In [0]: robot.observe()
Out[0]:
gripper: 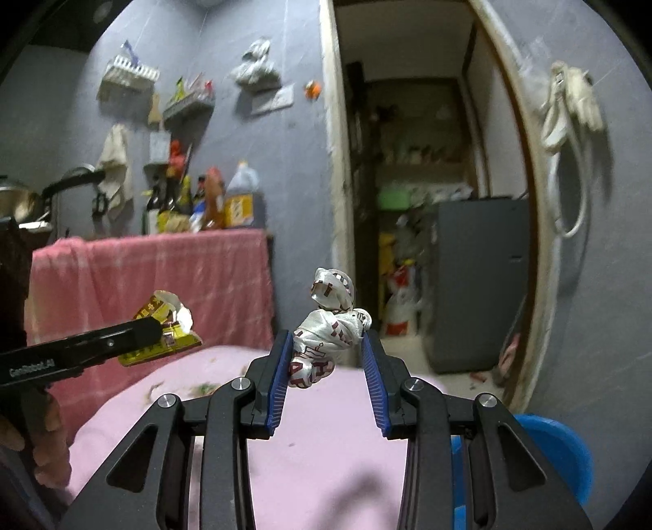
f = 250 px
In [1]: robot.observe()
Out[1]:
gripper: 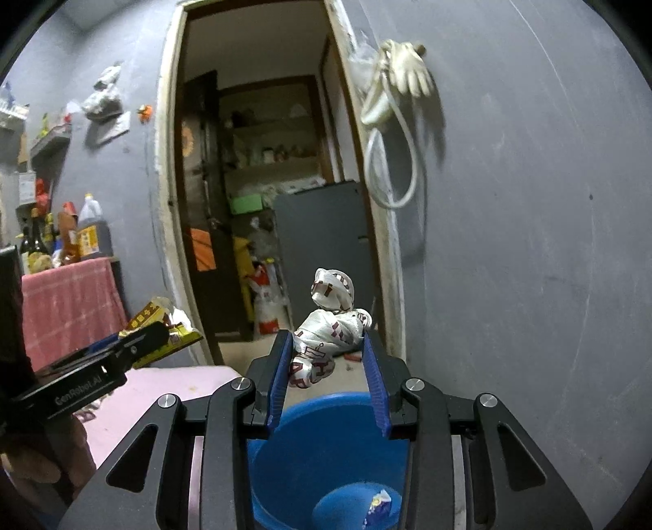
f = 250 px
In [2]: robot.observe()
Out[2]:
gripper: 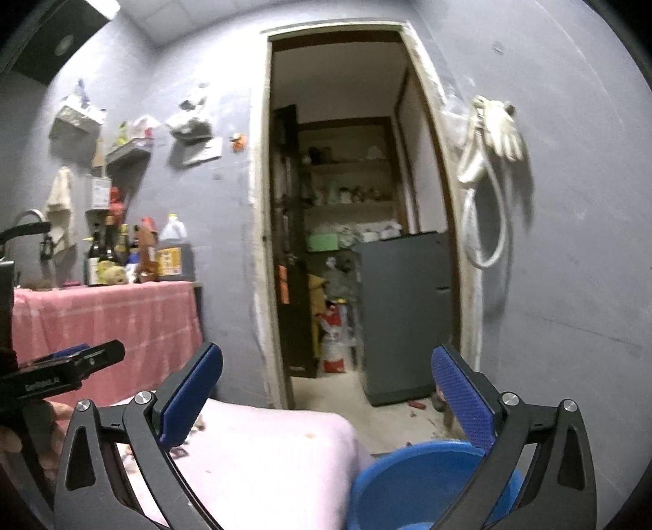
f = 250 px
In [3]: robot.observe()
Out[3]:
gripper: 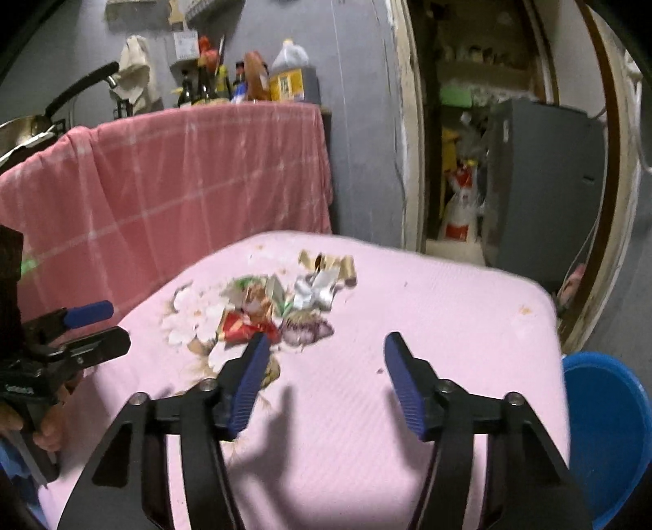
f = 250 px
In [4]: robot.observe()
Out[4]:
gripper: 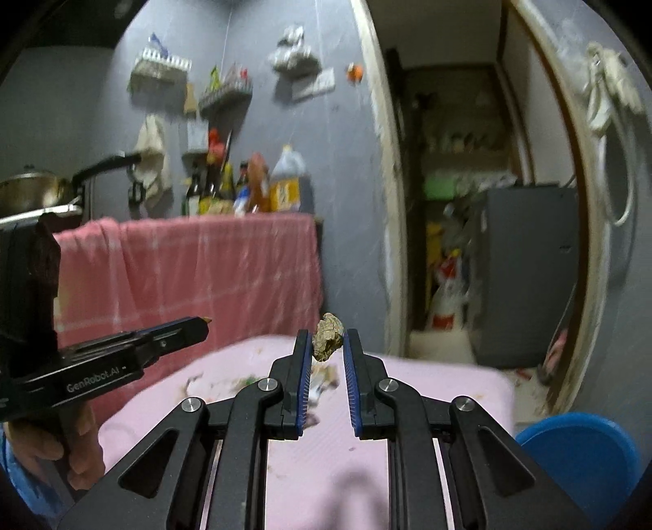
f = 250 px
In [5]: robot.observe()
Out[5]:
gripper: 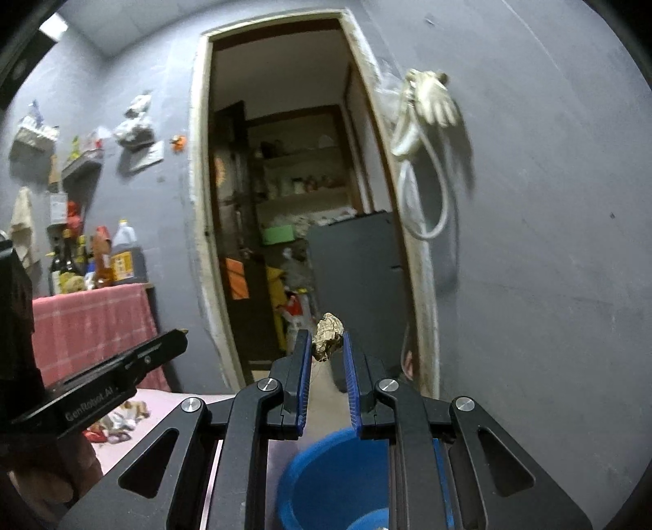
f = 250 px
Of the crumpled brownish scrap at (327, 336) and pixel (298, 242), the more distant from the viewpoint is pixel (298, 242).
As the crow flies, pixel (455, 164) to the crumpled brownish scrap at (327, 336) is 29 inches.
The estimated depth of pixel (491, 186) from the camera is 20 inches.
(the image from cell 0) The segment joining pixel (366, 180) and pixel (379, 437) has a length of 60 inches.
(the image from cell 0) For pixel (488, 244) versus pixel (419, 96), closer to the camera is pixel (488, 244).
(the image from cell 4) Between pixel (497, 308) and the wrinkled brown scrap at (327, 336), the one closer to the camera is the wrinkled brown scrap at (327, 336).
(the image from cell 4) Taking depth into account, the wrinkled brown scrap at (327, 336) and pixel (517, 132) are 82 inches apart.
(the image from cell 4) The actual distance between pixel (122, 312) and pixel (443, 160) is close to 82 inches.
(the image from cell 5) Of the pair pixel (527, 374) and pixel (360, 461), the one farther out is pixel (527, 374).
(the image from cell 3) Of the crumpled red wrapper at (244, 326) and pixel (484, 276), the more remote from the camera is pixel (484, 276).
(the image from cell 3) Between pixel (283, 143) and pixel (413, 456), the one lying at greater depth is pixel (283, 143).
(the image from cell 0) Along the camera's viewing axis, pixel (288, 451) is 8 inches out.
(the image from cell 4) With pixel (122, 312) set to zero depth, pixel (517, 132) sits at 37 inches.
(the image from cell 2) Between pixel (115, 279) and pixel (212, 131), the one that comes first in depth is pixel (115, 279).
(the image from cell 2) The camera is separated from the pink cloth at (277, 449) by 11 inches.
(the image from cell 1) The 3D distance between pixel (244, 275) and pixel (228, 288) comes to 6 inches.
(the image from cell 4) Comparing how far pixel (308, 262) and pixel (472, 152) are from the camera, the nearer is pixel (308, 262).
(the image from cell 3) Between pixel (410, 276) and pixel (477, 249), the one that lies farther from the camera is pixel (477, 249).
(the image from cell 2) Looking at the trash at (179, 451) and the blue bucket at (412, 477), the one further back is the blue bucket.
